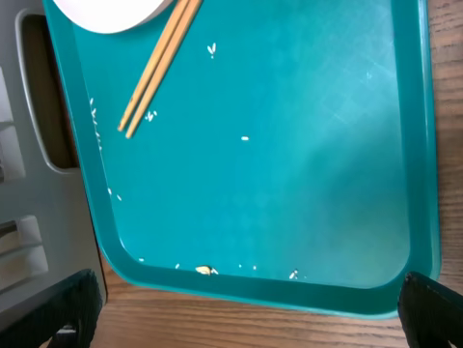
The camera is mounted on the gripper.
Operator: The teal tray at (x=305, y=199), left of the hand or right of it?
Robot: Right.
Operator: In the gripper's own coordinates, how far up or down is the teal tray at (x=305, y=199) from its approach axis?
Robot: Move the gripper 1.5 in down.
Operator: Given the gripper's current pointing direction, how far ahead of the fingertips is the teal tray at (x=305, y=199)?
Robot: 4.9 in along the approach axis.
